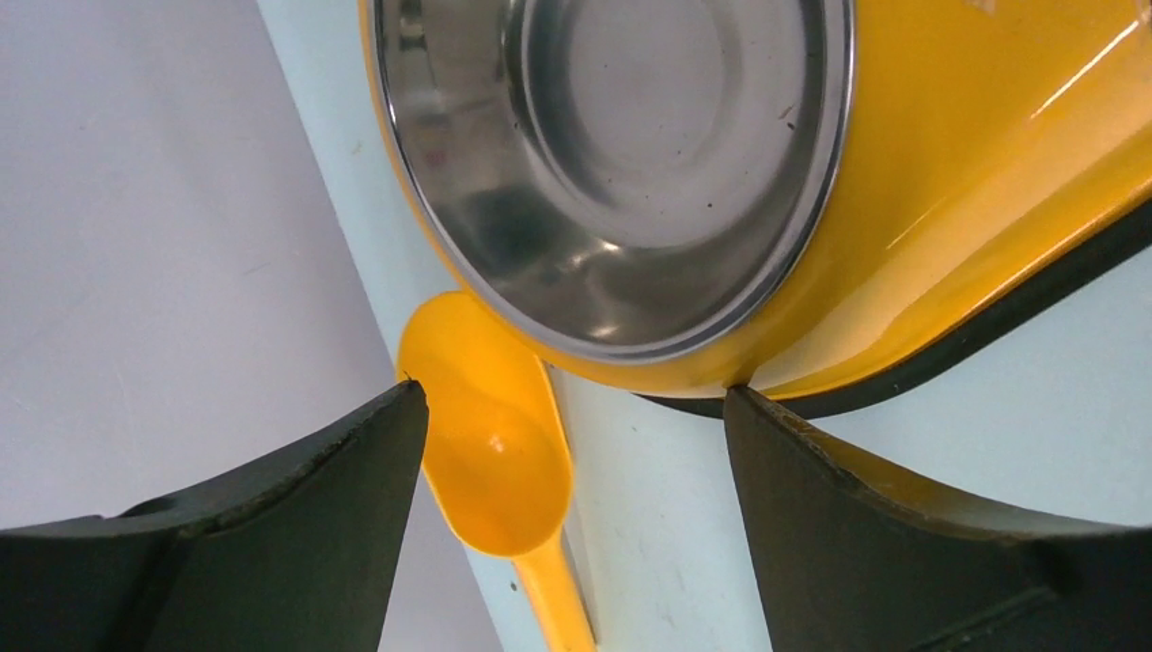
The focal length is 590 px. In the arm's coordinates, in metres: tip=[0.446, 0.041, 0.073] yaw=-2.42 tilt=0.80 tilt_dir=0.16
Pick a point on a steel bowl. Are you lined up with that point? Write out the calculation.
Steel bowl: pixel (617, 128)
Where the gripper would land if it went straight down: (603, 375)
Gap right in the image ≈ -0.024 m, ignoring height (the point only appears right of the landing spot because of the viewpoint)
Gap up in the image ≈ 0.058 m
Image right, in the arm's axes = (cos(yaw), sin(yaw)) = (cos(-2.42), sin(-2.42)) = (-0.751, -0.661)
Image up, in the arm's axes = (-sin(yaw), cos(yaw)) = (0.661, -0.751)
Move = gap right · image right + gap up · image up = -0.024 · (-0.751, -0.661) + 0.058 · (0.661, -0.751) = (0.056, -0.028) m
New position = tip + move = (0.446, 0.041) + (0.056, -0.028) = (0.502, 0.013) m
Length of the move = √(0.056² + (-0.028)²) = 0.063 m
Lined up (within 0.02 m)? 0.063 ≥ 0.02, so no
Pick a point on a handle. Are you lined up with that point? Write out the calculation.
Handle: pixel (541, 567)
Where the gripper would land if it went straight down: (603, 375)
Gap right in the image ≈ -0.044 m
Gap up in the image ≈ -0.124 m
Image right, in the arm's axes = (cos(yaw), sin(yaw)) = (cos(-2.42), sin(-2.42)) = (-0.751, -0.661)
Image up, in the arm's axes = (-sin(yaw), cos(yaw)) = (0.661, -0.751)
Move = gap right · image right + gap up · image up = -0.044 · (-0.751, -0.661) + (-0.124) · (0.661, -0.751) = (-0.049, 0.122) m
New position = tip + move = (0.446, 0.041) + (-0.049, 0.122) = (0.397, 0.163) m
Length of the move = √((-0.049)² + 0.122²) = 0.131 m
Lined up (within 0.02 m)? 0.131 ≥ 0.02, so no
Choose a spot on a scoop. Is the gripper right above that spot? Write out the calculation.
Scoop: pixel (497, 462)
Where the gripper would land if it went straight down: (603, 375)
Gap right in the image ≈ -0.065 m
Gap up in the image ≈ -0.076 m
Image right, in the arm's axes = (cos(yaw), sin(yaw)) = (cos(-2.42), sin(-2.42)) = (-0.751, -0.661)
Image up, in the arm's axes = (-sin(yaw), cos(yaw)) = (0.661, -0.751)
Move = gap right · image right + gap up · image up = -0.065 · (-0.751, -0.661) + (-0.076) · (0.661, -0.751) = (-0.001, 0.100) m
New position = tip + move = (0.446, 0.041) + (-0.001, 0.100) = (0.445, 0.141) m
Length of the move = √((-0.001)² + 0.100²) = 0.100 m
Lined up (within 0.02 m)? 0.100 ≥ 0.02, so no
